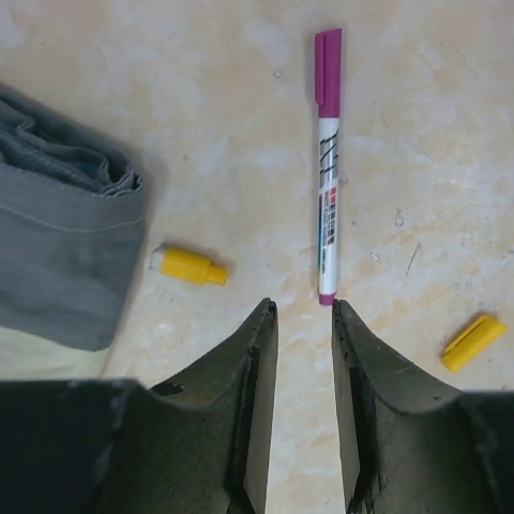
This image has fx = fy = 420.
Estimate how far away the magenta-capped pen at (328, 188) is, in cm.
21.2
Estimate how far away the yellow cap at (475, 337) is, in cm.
24.4
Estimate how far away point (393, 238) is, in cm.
23.3
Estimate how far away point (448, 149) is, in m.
0.220
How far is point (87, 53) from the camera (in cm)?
20.4
